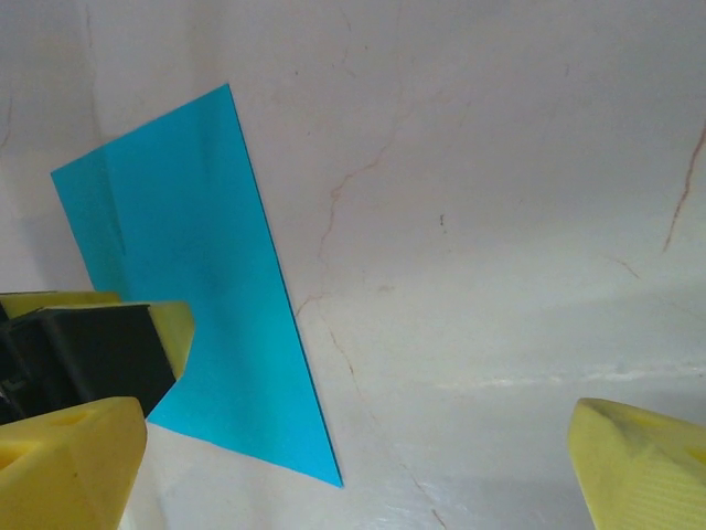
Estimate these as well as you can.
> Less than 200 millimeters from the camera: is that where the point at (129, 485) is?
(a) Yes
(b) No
a
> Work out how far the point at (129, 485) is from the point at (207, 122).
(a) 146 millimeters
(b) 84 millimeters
a
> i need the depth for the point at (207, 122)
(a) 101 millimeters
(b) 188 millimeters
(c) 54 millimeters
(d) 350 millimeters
b
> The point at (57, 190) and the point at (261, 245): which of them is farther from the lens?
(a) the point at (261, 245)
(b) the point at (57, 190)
b
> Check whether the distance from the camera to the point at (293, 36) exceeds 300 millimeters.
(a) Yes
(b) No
b
